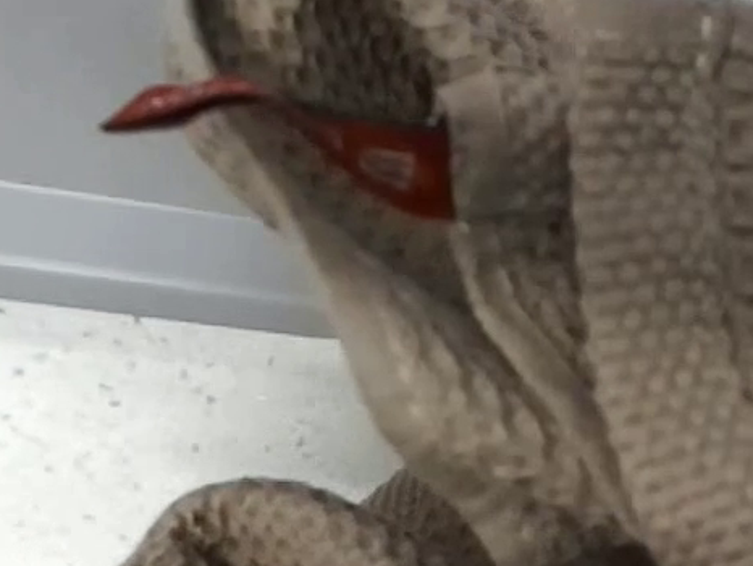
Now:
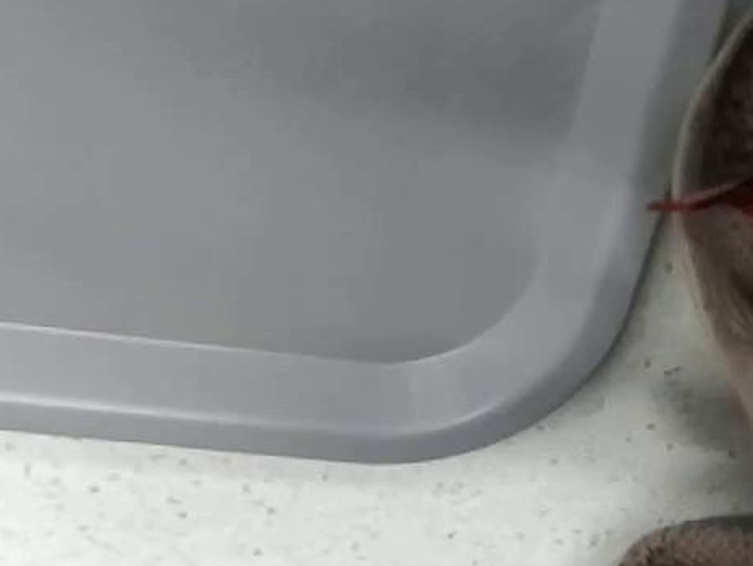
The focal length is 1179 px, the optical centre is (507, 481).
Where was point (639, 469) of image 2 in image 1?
hidden
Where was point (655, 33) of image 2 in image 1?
out of view
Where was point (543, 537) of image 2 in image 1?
hidden
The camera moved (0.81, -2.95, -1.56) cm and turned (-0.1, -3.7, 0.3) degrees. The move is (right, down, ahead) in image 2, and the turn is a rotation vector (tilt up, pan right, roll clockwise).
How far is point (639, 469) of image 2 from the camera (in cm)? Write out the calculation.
In image 1: hidden, so can't triangulate
Depth ≈ 32.5 cm
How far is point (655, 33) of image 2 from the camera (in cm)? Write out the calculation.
In image 1: out of view, so can't triangulate
Depth ≈ 22.6 cm
